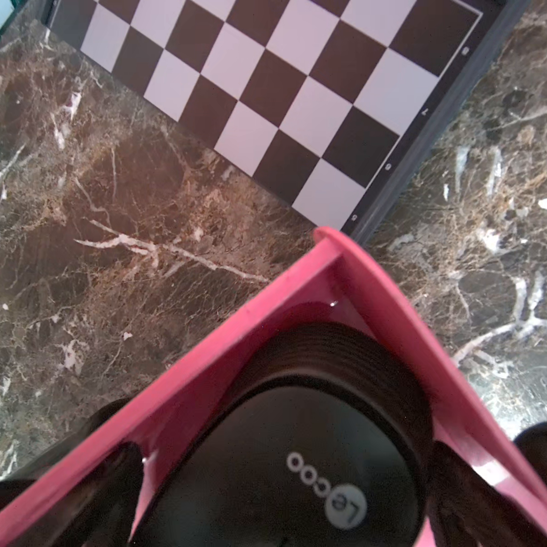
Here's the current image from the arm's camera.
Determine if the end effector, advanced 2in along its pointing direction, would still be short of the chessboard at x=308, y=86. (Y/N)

Y

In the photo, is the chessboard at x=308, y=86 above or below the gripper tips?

above

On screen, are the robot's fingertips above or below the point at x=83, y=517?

above

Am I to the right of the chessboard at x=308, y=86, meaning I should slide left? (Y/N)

N

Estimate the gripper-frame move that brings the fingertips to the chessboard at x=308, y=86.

0.5in right, 4.0in up, 4.7in forward

